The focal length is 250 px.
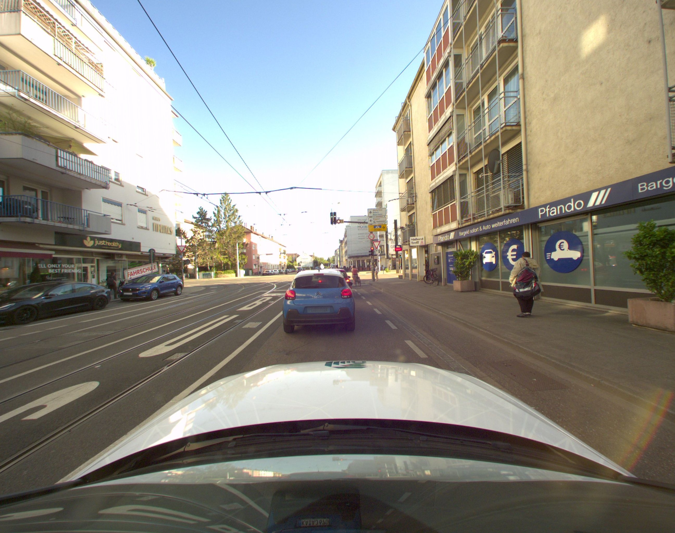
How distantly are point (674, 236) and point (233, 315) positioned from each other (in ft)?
34.5

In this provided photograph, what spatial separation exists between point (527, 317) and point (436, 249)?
1030 centimetres

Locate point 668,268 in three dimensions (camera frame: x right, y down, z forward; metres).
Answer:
(5.88, 0.06, 4.55)

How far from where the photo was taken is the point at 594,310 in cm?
616

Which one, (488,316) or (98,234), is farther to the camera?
(98,234)

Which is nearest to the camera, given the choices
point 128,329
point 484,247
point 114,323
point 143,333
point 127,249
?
point 143,333

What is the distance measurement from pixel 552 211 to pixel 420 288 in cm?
778

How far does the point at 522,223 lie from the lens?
797 cm

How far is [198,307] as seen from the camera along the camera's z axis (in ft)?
34.9

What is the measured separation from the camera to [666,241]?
173 inches

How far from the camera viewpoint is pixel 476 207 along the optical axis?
1135 centimetres

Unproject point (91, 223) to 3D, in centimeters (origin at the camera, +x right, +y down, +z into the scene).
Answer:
(-1416, -229, 1426)

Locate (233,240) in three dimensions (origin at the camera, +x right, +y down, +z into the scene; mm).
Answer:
(-24836, -5504, 57575)

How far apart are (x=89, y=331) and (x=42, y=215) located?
13.2 m

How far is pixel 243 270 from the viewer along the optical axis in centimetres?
6196

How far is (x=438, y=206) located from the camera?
13.7 meters

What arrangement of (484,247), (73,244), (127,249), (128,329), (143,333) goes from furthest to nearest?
1. (127,249)
2. (73,244)
3. (484,247)
4. (128,329)
5. (143,333)

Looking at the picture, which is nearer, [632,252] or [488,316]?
[632,252]

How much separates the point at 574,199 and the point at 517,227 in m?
3.51

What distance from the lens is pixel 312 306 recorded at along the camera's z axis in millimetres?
5676

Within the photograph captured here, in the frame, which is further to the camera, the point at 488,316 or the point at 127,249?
the point at 127,249

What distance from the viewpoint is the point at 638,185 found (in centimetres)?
495

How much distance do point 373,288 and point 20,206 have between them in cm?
1800
